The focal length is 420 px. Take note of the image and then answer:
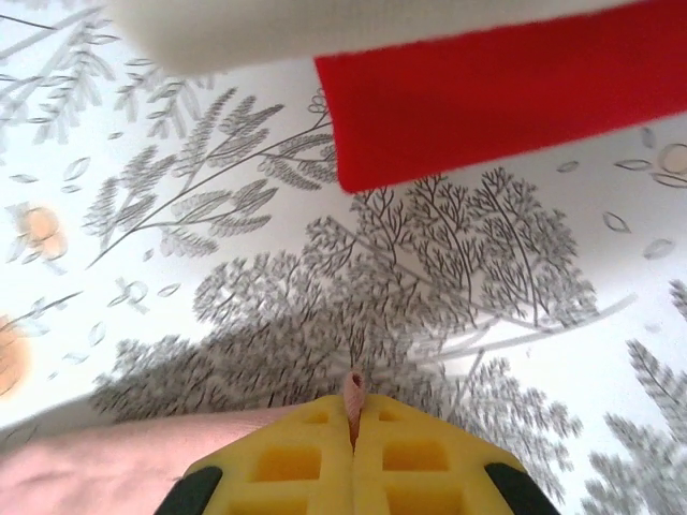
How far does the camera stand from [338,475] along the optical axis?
0.199 ft

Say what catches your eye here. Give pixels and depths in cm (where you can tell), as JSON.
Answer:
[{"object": "cream shirt", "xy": [322, 27]}, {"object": "folded red shirt", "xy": [515, 102]}, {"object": "pink shirt", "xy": [107, 472], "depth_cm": 13.0}]

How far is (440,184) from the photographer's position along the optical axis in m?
0.107

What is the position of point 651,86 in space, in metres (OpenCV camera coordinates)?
(0.042, -0.024, 0.057)

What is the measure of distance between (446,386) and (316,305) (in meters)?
0.043

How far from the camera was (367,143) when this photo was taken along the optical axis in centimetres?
6.8

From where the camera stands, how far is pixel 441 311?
0.113 meters

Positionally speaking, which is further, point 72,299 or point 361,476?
point 72,299

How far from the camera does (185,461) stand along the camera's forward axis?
12.2cm

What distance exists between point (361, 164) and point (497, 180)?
49 mm

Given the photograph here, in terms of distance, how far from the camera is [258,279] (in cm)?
11.9

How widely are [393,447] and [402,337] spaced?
0.151 ft

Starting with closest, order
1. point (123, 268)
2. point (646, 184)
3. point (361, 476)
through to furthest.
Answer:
point (361, 476), point (646, 184), point (123, 268)

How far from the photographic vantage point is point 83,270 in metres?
0.127

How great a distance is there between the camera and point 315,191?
0.368 ft

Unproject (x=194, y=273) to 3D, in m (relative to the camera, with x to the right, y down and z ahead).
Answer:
(-0.044, 0.005, 0.121)

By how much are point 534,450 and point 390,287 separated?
0.061m

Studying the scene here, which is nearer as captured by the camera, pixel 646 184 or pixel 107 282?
pixel 646 184
